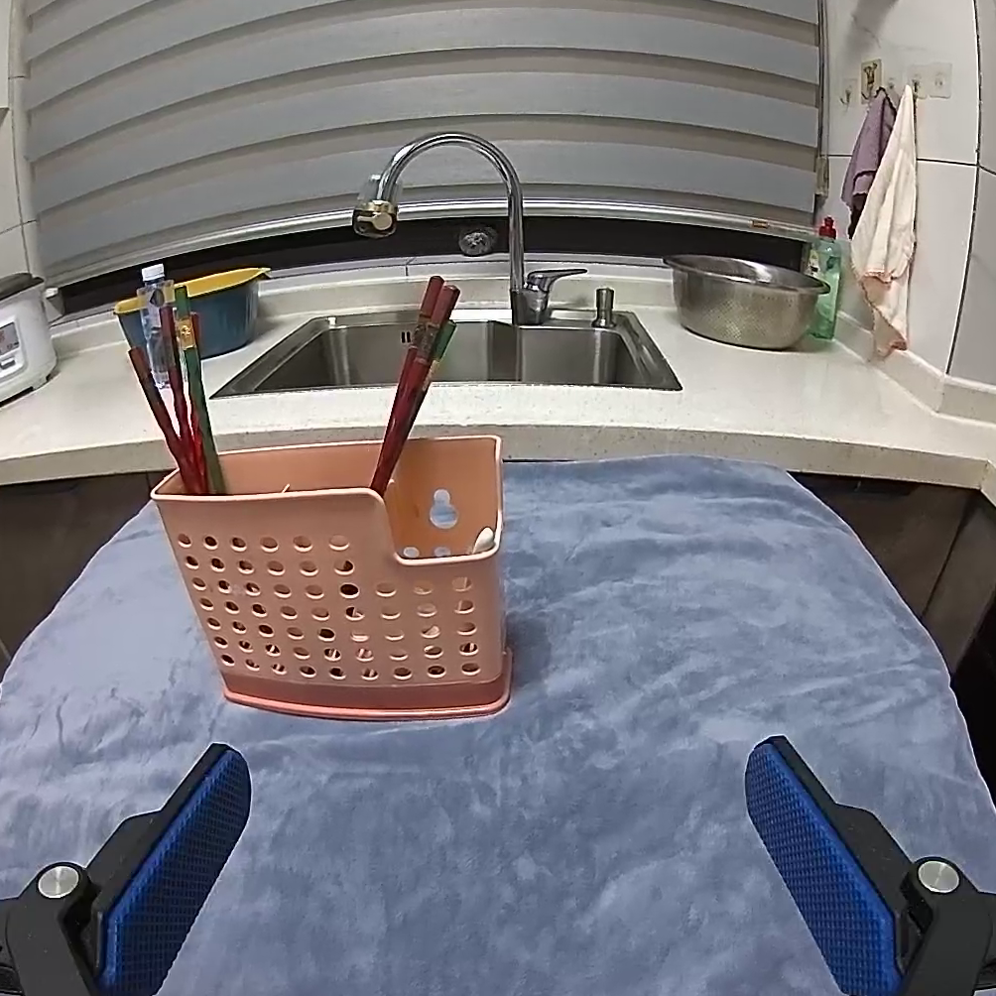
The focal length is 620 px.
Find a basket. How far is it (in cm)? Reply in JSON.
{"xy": [338, 598], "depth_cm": 30.4}
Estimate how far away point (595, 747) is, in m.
0.32
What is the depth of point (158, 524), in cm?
56.0
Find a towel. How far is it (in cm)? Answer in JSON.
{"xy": [884, 240], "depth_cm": 64.0}
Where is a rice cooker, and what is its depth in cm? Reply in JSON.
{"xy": [2, 352], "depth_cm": 76.9}
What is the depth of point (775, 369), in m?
0.75
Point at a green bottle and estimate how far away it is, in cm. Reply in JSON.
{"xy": [823, 263], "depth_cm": 86.1}
